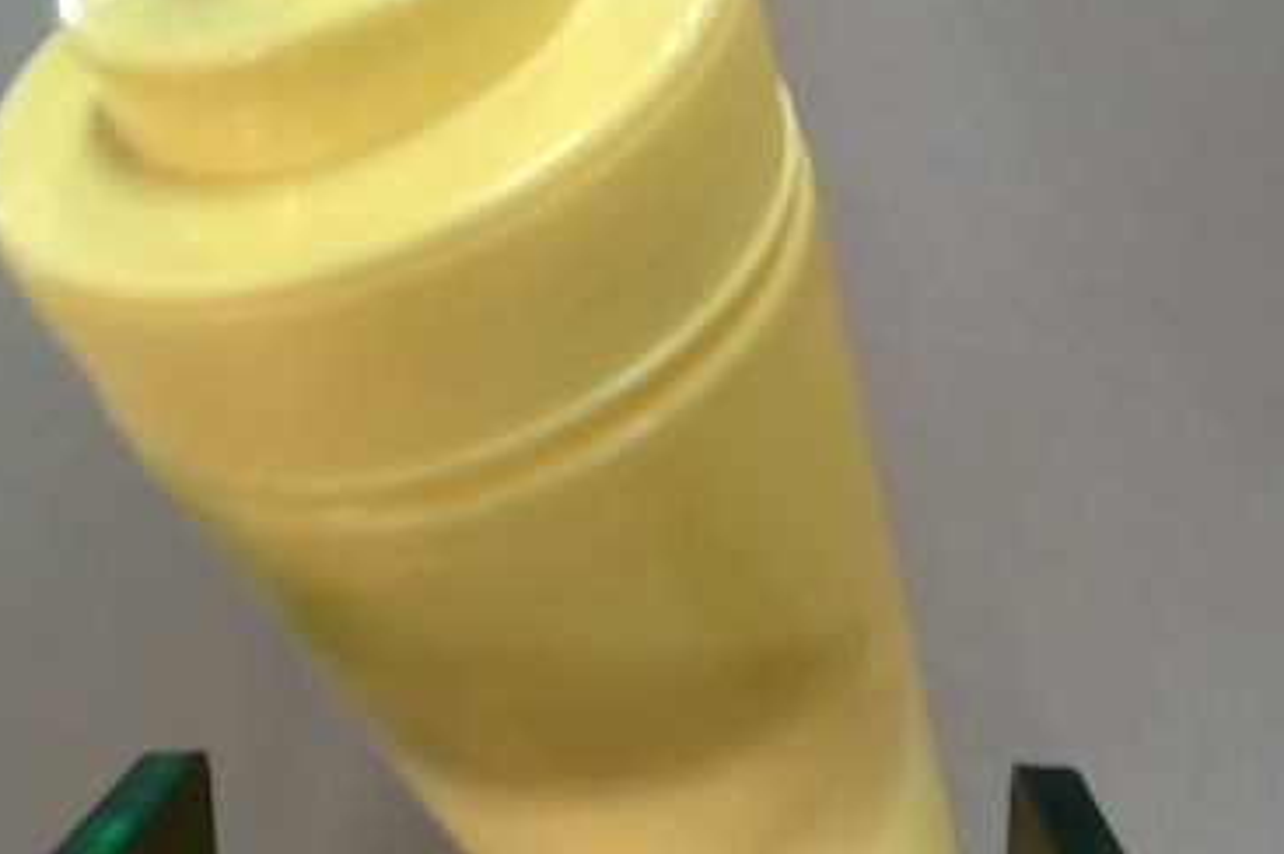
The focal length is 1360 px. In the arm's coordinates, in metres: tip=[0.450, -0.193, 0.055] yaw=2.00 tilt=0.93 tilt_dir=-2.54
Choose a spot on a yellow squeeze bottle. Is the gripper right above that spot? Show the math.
Yellow squeeze bottle: pixel (397, 173)
Spot straight below the gripper: (622, 796)
Gap right in the image ≈ 0.013 m (measured in the arm's xy plane; from this camera angle, the point appears left of the landing spot)
Gap up in the image ≈ -0.005 m (measured in the arm's xy plane; from this camera angle, the point appears above the landing spot)
Image right, in the arm's axes = (cos(yaw), sin(yaw)) = (cos(2.00), sin(2.00)) = (-0.416, 0.909)
Image up, in the arm's axes = (-sin(yaw), cos(yaw)) = (-0.909, -0.416)
Move = gap right × image right + gap up × image up = 0.013 × (-0.416, 0.909) + (-0.005) × (-0.909, -0.416) = (-0.001, 0.014) m
New position = tip + move = (0.450, -0.193) + (-0.001, 0.014) = (0.449, -0.179) m
Length of the move = √((-0.001)² + 0.014²) = 0.014 m
Lined up (within 0.02 m)? 0.014 < 0.02, so yes
